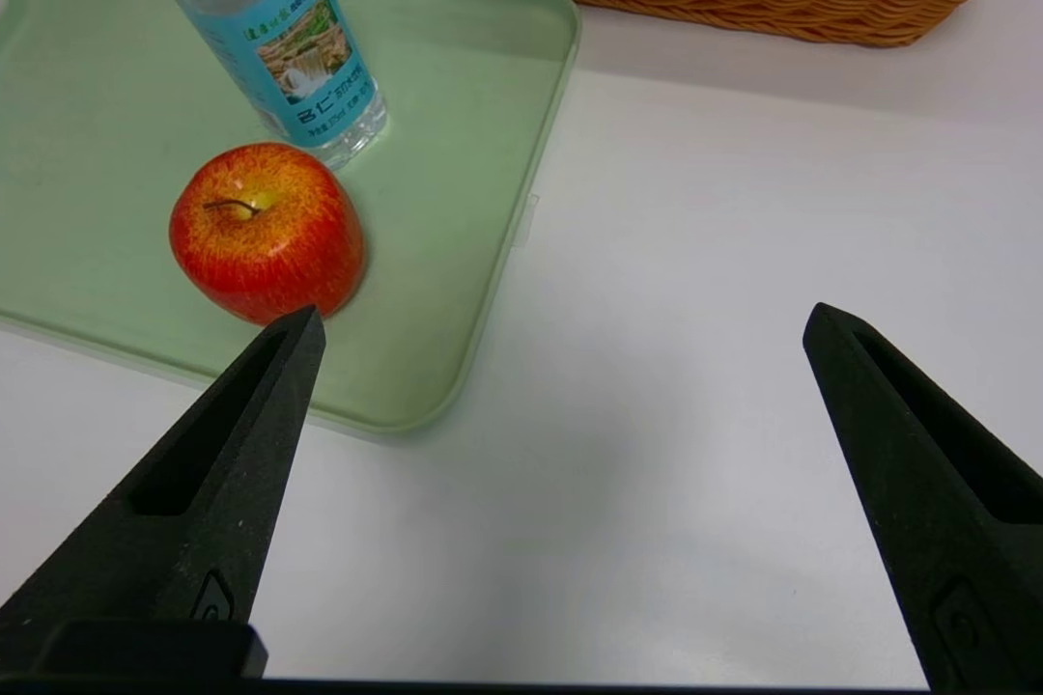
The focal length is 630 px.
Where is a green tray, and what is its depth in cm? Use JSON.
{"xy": [80, 119], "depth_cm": 38.0}
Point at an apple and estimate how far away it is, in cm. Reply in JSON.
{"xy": [265, 228], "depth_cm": 25.2}
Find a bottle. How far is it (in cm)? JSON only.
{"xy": [282, 44], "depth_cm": 26.5}
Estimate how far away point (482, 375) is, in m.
0.293
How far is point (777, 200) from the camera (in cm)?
30.4
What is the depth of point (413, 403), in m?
0.292
